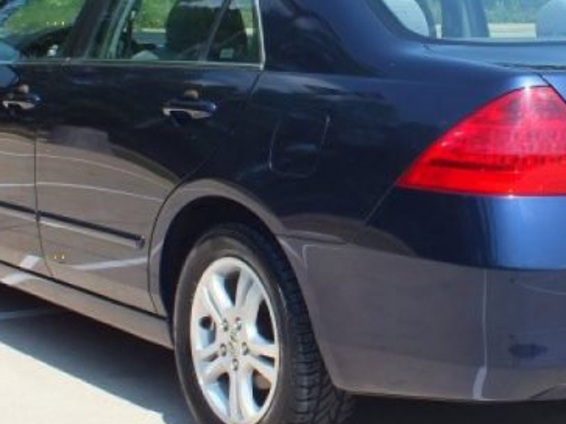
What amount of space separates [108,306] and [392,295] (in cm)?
155

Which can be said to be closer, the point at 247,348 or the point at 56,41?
the point at 247,348

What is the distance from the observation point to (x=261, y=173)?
4441 mm

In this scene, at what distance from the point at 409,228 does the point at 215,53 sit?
1167 millimetres

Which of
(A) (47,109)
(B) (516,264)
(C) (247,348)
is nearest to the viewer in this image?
(B) (516,264)

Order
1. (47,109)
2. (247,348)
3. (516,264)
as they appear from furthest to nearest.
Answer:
1. (47,109)
2. (247,348)
3. (516,264)

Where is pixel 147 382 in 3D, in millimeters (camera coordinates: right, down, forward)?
(-502, 633, 5677)

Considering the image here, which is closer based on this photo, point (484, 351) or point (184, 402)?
point (484, 351)

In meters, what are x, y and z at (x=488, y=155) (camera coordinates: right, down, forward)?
(0.53, -0.15, 3.91)

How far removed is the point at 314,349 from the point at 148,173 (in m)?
0.94

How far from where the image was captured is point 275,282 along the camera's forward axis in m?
4.41

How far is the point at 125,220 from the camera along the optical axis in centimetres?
511

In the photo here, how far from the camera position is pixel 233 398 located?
15.3 ft

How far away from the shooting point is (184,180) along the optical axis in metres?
4.75

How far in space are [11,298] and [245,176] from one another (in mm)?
2817

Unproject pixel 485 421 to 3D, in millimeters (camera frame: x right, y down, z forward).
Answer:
(688, 712, 5138)

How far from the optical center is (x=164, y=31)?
204 inches

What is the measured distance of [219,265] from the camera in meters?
4.66

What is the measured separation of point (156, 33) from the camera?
205 inches

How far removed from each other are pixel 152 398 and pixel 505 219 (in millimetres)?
2006

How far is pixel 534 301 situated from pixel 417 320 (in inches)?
13.3

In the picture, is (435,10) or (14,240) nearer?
(435,10)

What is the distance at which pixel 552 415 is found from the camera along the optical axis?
5204mm
